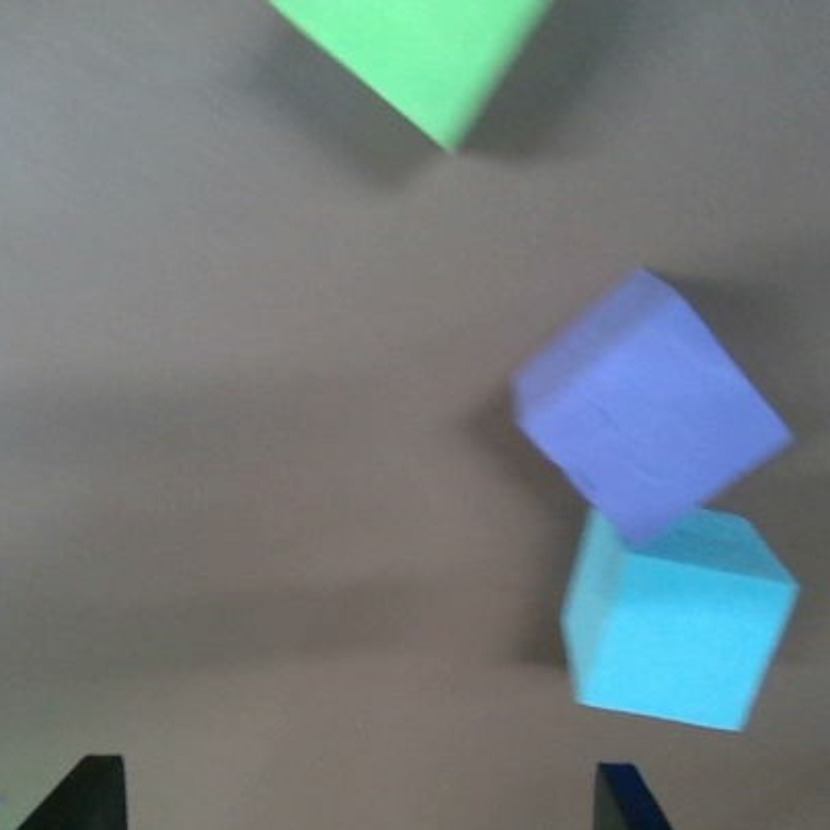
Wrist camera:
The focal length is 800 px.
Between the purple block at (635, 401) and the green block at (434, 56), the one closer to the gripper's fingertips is the purple block.
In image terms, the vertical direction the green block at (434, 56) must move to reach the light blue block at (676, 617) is down.
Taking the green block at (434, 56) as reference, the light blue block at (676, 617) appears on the right side in the photo.
